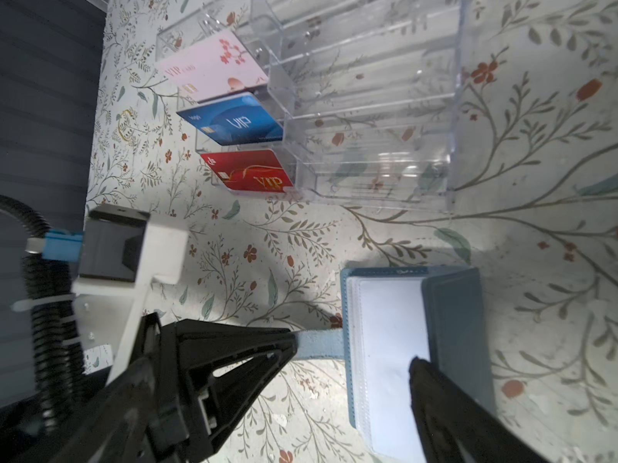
gripper-frame offset to the red VIP card at [250, 172]? Write numbers in words.
Answer: Left by three centimetres, up by three centimetres, forward by sixteen centimetres.
Before grasping, in my camera's picture, do I need to go up or down to point straight at the pink-white card at [214, 64]?
Answer: Up.
lateral/vertical alignment correction for the bright blue credit card at [235, 120]
Write numbers in words.
Answer: Left by three centimetres, up by seven centimetres.
Would a 10 centimetres advance of the TCP along its approach vector fall short of the pink-white card at [214, 64]?
Answer: Yes.
What's the approach distance from the fingertips to the bright blue credit card at [235, 120]? Write numbers in words.
Answer: Fifteen centimetres.
Which way must you shift to be aligned with the pink-white card at [214, 64]: left or right?
Answer: Left.
